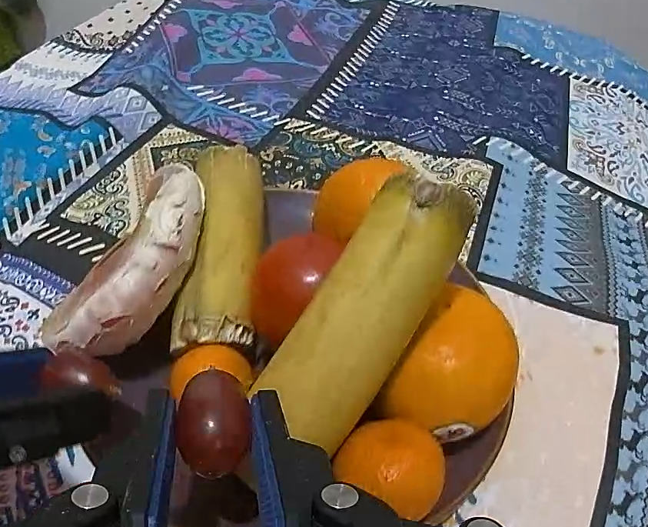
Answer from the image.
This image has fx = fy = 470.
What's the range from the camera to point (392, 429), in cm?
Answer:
About 14.2 centimeters.
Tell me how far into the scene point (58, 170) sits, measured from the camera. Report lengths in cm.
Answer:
About 26.6 centimeters.
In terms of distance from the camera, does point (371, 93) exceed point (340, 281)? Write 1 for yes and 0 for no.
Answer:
1
